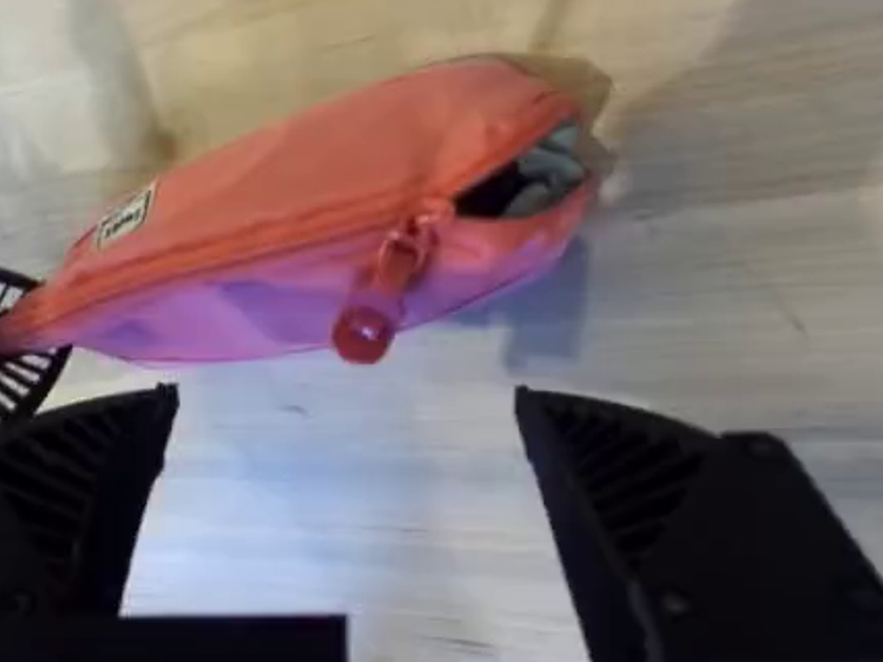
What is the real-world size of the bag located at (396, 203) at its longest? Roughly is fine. 189 mm
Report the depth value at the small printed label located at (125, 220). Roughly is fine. 283 mm
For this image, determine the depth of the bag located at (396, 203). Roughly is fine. 207 mm
